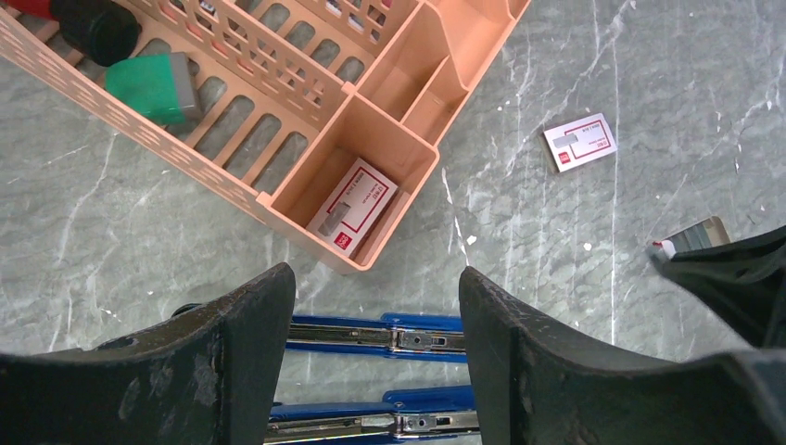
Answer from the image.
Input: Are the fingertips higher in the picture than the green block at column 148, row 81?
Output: no
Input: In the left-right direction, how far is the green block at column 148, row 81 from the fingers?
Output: left by 6.1 inches
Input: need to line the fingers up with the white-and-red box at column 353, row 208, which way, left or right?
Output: left
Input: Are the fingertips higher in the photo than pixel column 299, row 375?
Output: yes
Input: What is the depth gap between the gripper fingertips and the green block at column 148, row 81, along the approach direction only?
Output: approx. 6.2 inches
